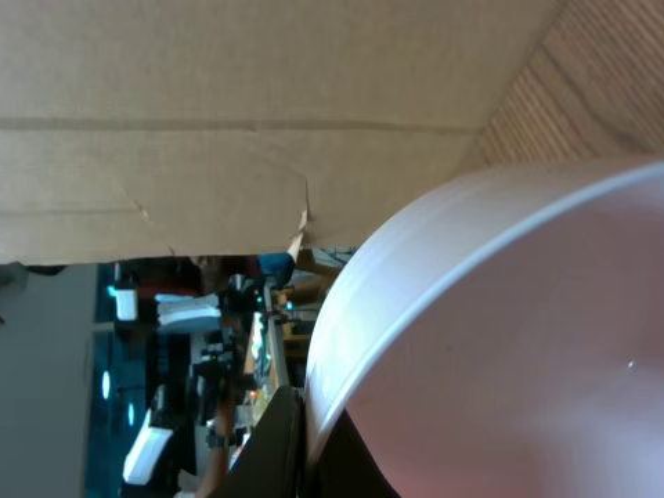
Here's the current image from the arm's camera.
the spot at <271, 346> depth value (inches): 56.0
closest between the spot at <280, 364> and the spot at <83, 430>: spot at <280, 364>
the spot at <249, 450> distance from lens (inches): 2.6
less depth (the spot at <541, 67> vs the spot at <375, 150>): spot at <541, 67>
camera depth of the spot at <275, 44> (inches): 9.2
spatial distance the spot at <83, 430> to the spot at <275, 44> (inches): 149.0
